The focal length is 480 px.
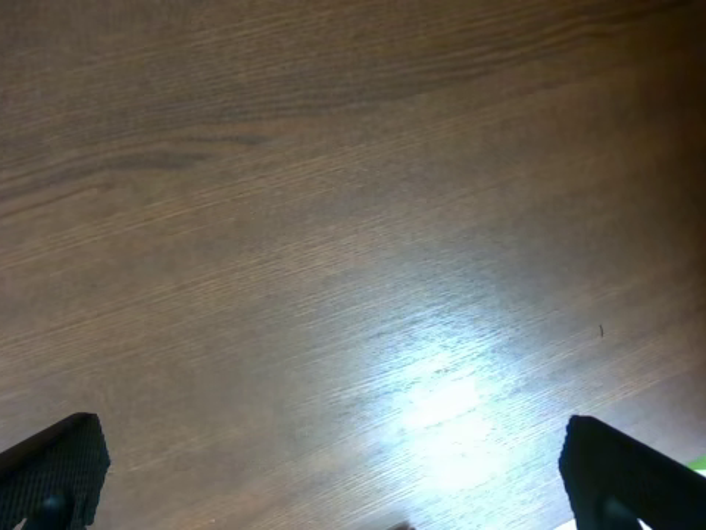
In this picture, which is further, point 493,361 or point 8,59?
point 493,361

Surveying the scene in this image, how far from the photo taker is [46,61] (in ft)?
0.87

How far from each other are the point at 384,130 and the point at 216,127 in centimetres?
11.2

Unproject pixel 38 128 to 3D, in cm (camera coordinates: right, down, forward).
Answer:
(-18.5, -8.0, 26.9)

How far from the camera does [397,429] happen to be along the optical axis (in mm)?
366

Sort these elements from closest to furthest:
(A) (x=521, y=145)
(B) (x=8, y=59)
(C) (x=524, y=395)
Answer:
(B) (x=8, y=59), (A) (x=521, y=145), (C) (x=524, y=395)

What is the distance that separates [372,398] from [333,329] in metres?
0.06

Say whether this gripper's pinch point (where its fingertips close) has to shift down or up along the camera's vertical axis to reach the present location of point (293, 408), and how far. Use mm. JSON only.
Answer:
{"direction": "down", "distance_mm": 68}

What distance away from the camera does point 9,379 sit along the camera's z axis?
284mm

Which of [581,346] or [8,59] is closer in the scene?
[8,59]

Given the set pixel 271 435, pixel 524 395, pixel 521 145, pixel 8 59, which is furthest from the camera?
pixel 524 395

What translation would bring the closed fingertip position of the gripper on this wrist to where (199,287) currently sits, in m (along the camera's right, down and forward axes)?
(-0.096, -0.020, 0.214)

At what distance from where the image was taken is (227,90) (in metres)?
0.29

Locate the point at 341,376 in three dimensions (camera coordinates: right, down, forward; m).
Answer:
(-0.008, 0.081, 0.347)

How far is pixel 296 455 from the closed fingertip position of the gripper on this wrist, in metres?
0.27

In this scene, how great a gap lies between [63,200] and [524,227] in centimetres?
32.1

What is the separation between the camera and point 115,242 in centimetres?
29.0

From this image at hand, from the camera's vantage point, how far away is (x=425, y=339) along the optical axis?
1.187ft

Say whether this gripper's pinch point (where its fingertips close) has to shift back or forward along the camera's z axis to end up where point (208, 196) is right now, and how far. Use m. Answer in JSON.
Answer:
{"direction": "forward", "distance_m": 0.207}

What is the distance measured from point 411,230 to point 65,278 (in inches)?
9.04

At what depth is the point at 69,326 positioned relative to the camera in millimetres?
289

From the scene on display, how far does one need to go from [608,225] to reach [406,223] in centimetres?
17.7

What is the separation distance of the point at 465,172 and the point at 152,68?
22.1cm

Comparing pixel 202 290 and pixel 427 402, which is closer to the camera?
pixel 202 290

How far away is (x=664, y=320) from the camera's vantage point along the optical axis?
430 mm

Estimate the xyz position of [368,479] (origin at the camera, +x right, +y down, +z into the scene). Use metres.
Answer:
(0.011, 0.164, 0.365)

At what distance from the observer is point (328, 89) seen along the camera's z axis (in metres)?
0.31
